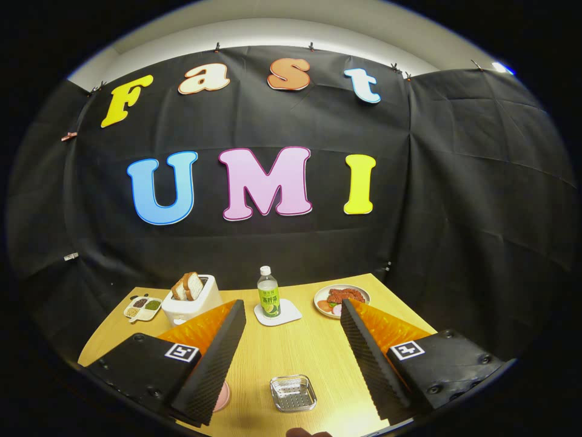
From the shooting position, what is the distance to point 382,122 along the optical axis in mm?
788

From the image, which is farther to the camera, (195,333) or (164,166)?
(164,166)

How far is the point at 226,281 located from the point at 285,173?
1.951 feet

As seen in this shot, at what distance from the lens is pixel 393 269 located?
0.986 m

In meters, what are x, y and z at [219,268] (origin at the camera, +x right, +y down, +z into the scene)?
(-0.311, 0.246, 0.801)

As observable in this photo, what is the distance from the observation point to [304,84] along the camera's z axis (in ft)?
2.276

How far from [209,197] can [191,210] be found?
0.321 ft

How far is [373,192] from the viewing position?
33.42 inches

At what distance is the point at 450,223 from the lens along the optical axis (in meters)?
0.686

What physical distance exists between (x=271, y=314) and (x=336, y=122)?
887 mm

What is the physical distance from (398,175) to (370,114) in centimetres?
37.2

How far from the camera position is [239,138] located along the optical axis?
0.709m

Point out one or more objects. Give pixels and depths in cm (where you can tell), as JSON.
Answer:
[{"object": "green-labelled plastic bottle", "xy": [268, 293], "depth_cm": 53.8}, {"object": "pink plate", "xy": [223, 396]}, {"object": "light wooden desk", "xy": [296, 352], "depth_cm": 40.7}, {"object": "small divided tray", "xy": [143, 306], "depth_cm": 57.4}, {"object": "small square wire cutlery holder", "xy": [293, 393]}]

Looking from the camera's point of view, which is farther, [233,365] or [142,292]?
[142,292]

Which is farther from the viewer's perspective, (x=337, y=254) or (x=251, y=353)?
(x=337, y=254)

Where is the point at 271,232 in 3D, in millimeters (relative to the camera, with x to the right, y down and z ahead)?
(-81, 66, 806)

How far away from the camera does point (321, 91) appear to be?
71.7 centimetres

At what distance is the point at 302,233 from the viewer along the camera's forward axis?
829 millimetres
